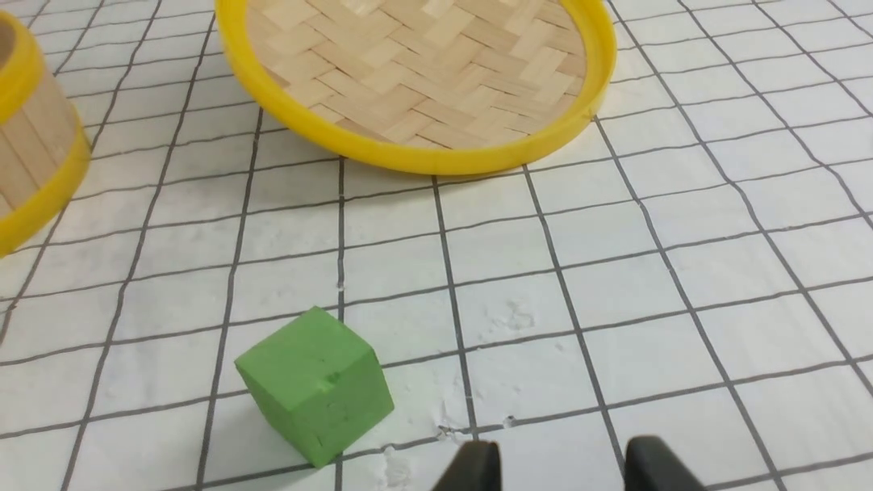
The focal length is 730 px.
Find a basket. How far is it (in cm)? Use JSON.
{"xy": [446, 87], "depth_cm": 41.7}
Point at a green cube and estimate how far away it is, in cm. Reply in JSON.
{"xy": [310, 370], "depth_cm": 24.4}
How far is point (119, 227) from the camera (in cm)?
36.7
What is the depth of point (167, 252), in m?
0.350
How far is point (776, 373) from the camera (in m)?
0.274
